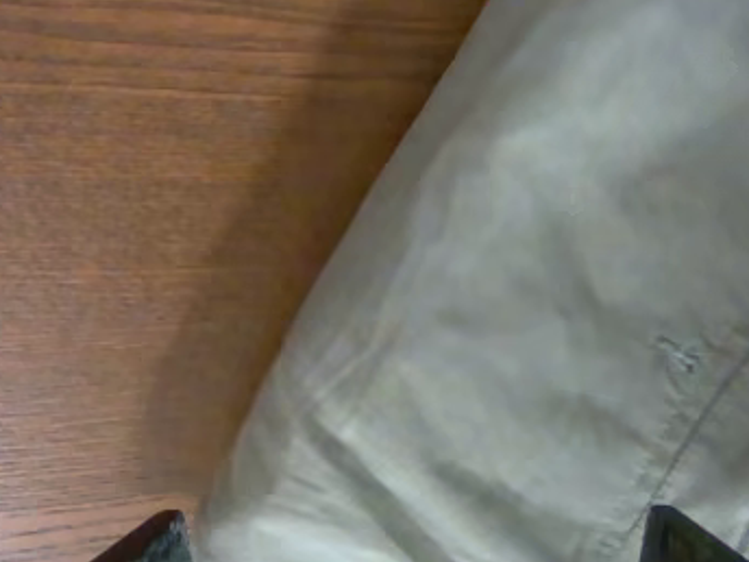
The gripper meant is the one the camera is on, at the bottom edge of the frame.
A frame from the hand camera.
forward gripper travel left to the cloth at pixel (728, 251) - 168 millimetres
L/R offset from the gripper to the cloth - 111 millimetres right
